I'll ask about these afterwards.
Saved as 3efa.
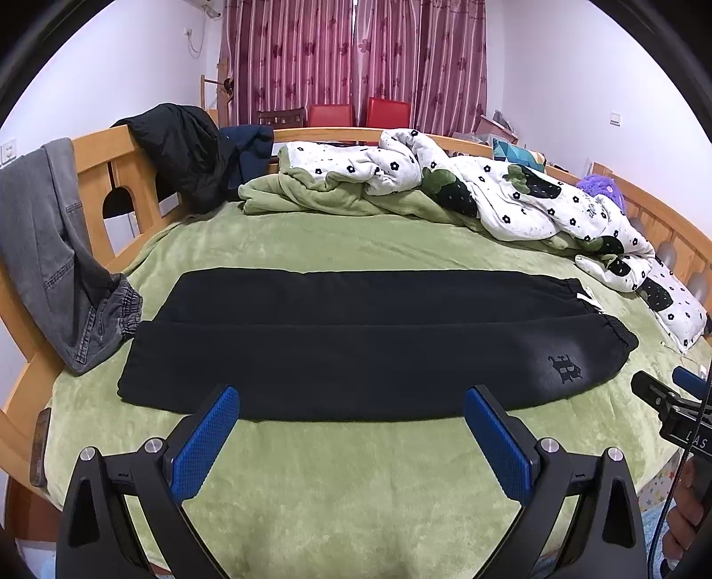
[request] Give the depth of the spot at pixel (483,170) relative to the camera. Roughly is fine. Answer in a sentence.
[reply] Along the camera's viewing axis, the spot at pixel (483,170) is 76 centimeters out.
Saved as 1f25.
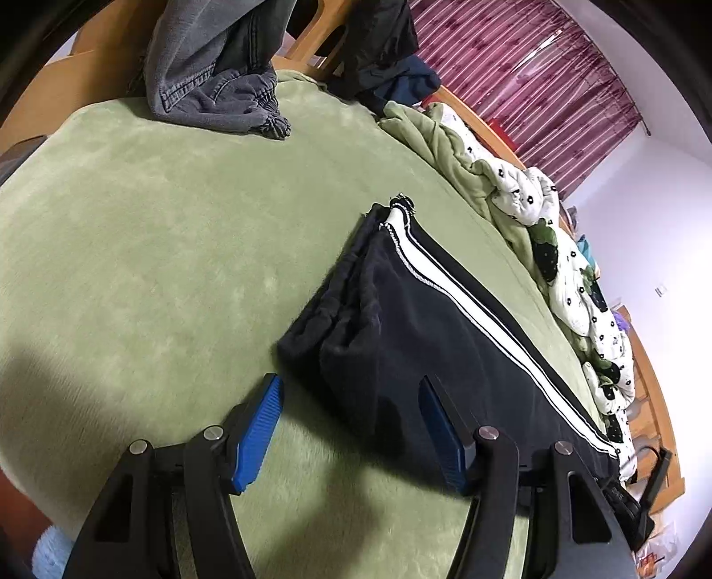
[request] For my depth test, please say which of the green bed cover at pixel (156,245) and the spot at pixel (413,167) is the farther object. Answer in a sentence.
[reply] Of the green bed cover at pixel (156,245) and the spot at pixel (413,167), the camera is farther from the spot at pixel (413,167).
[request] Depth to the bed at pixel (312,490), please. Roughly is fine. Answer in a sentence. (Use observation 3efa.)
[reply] The z-distance from the camera to the bed at pixel (312,490) is 23 centimeters.
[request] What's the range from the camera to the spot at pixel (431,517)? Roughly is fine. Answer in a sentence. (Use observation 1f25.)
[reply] By my estimate, the spot at pixel (431,517) is 11 centimeters from the camera.
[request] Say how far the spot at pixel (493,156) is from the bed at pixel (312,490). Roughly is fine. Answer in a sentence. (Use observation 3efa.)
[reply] The vector from the spot at pixel (493,156) to the bed at pixel (312,490) has a length of 121 centimeters.
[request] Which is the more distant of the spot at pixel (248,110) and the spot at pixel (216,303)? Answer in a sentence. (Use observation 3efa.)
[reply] Between the spot at pixel (216,303) and the spot at pixel (248,110), the one that lies farther from the camera is the spot at pixel (248,110).
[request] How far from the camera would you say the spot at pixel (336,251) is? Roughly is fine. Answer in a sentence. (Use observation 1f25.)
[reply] Seen from the camera, the spot at pixel (336,251) lies at a depth of 19 centimeters.
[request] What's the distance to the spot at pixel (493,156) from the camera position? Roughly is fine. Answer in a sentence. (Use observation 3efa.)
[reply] From where the picture was taken, the spot at pixel (493,156) is about 88 centimeters away.
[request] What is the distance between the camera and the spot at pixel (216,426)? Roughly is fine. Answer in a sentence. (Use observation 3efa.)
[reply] Seen from the camera, the spot at pixel (216,426) lies at a depth of 9 centimeters.
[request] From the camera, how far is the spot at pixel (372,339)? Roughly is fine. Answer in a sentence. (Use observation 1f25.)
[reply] Relative to the camera, the spot at pixel (372,339) sits at a depth of 12 centimeters.
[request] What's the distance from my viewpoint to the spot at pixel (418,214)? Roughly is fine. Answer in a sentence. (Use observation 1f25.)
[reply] The spot at pixel (418,214) lies at roughly 35 centimeters from the camera.
